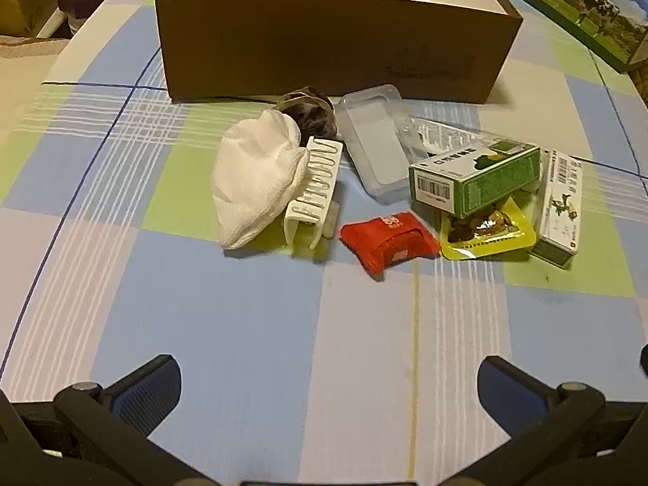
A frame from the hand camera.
- So how long's the white cloth at (261, 160)?
- ~10.6 cm.
